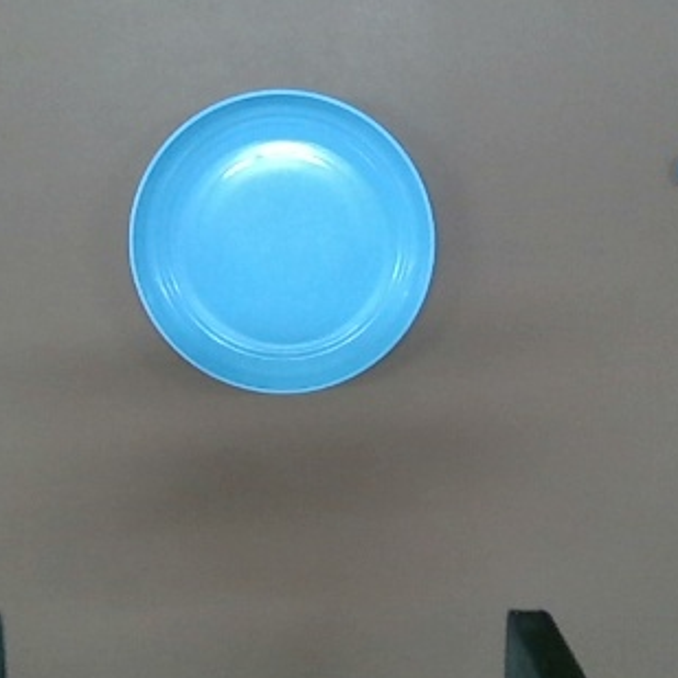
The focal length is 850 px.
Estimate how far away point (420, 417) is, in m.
0.60
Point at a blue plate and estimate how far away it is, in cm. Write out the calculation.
Location: (281, 242)
Edge pixels: (128, 242), (435, 242)
Size in pixels = 435 - 128 = 307 px
Real size ≈ 19.8 cm
Depth = focal length * real size / size in pixels = 850 * 19.8 / 307 = 54.8 cm
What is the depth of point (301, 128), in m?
0.55
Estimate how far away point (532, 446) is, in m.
0.60
